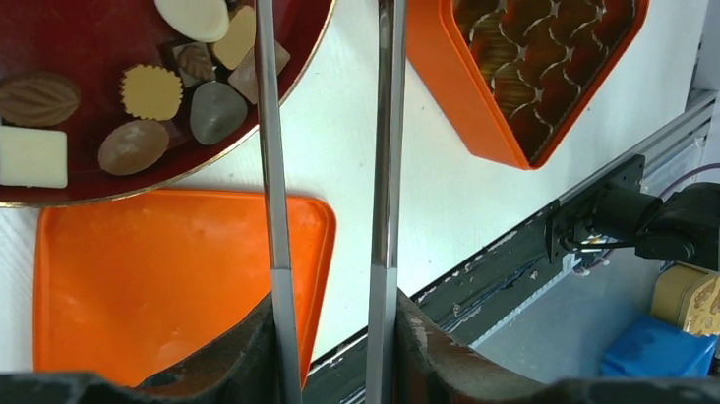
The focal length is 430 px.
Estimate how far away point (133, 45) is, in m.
0.22
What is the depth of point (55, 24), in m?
0.20
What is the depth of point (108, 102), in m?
0.22
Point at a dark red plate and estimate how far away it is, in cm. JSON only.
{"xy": [79, 38], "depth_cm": 20.3}
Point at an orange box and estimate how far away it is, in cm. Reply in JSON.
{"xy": [545, 44], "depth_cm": 34.1}
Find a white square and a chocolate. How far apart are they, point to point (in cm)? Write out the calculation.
White square: pixel (30, 149), depth ≈ 19.6 cm
Chocolate: pixel (35, 97), depth ≈ 19.1 cm
Offset in the image plane ≈ 2.4 cm
Depth offset = 19.6 − 19.1 = 0.5 cm
Total distance = √(offset in the image plane² + depth offset²) = √(2.4² + 0.5²) = 2.5 cm
